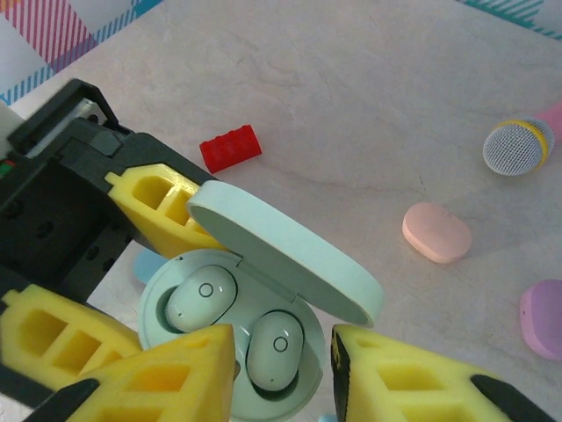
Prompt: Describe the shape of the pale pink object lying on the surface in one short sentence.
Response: It is a rounded oval, like a smooth pebble.

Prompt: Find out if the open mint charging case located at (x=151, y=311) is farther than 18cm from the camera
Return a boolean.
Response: false

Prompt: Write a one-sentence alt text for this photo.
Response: Yellow gripper fingers close in on an open mint case holding two earbuds, with small colourful objects scattered around it.

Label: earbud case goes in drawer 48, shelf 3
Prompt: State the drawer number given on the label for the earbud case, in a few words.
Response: Drawer 48

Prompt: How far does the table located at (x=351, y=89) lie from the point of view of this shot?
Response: 41.9cm

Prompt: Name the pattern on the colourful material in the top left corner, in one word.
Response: Stripes

